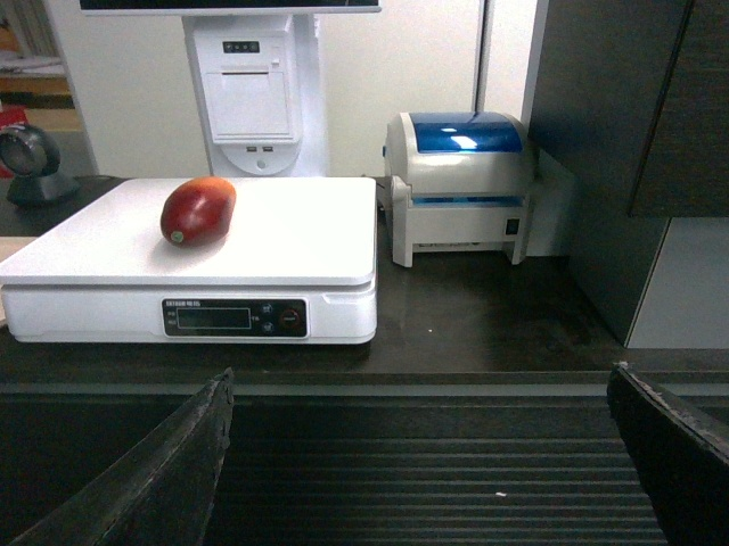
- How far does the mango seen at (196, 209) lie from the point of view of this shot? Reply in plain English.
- Roughly 41.7 centimetres from the viewpoint.
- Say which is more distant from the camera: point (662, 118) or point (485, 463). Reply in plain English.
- I think point (485, 463).
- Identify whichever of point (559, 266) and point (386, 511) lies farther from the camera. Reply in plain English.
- It's point (559, 266).
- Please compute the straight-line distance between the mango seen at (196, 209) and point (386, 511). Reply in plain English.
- I'd say 37.6 centimetres.
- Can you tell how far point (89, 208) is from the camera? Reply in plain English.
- Estimated at 54.5 centimetres.
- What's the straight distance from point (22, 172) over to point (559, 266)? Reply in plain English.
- My estimate is 87.7 centimetres.
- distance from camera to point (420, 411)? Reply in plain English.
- The depth is 44.3 centimetres.
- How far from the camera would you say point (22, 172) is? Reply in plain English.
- The depth is 78.5 centimetres.
